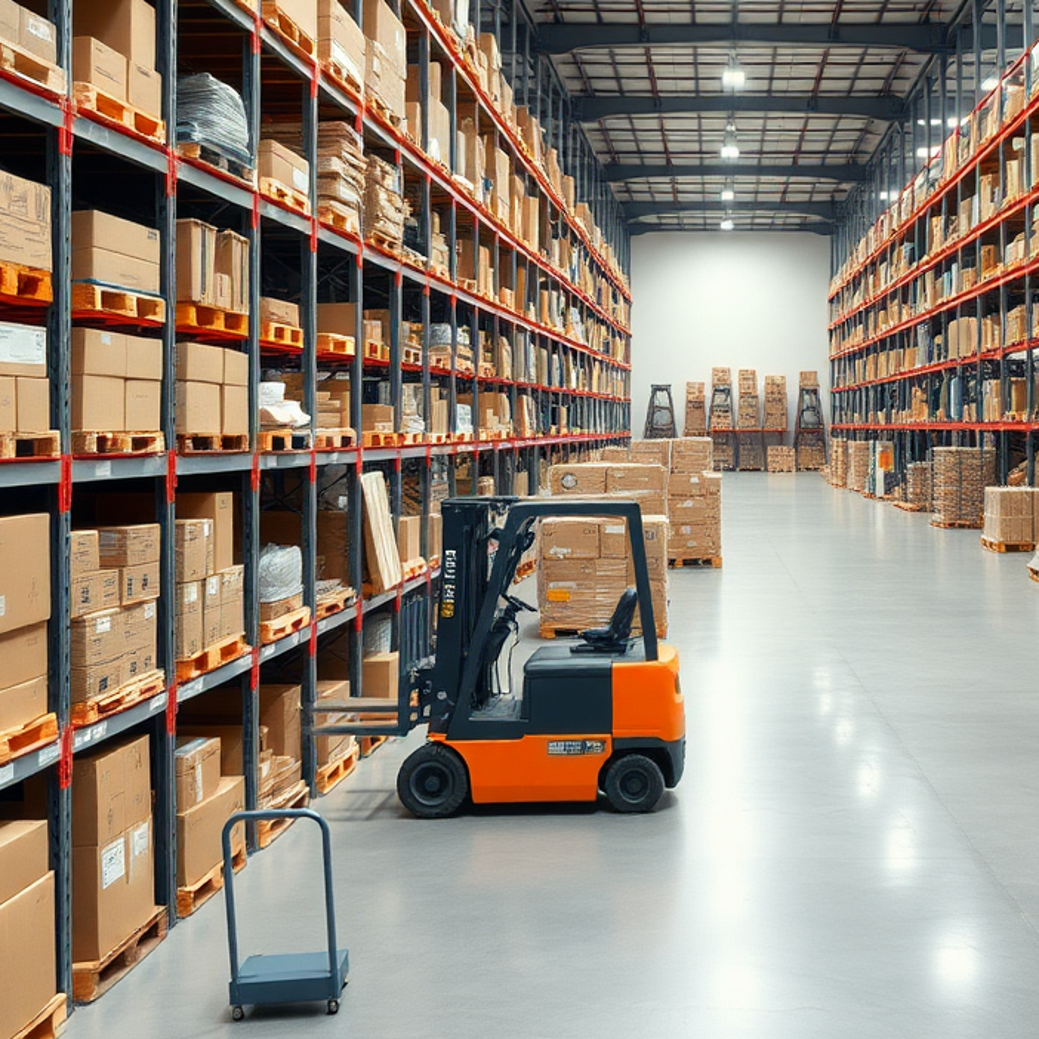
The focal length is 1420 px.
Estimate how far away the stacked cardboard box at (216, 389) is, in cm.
536.7
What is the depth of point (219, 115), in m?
5.58
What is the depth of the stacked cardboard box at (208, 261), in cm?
553.9
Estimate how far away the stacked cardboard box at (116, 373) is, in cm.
444.1
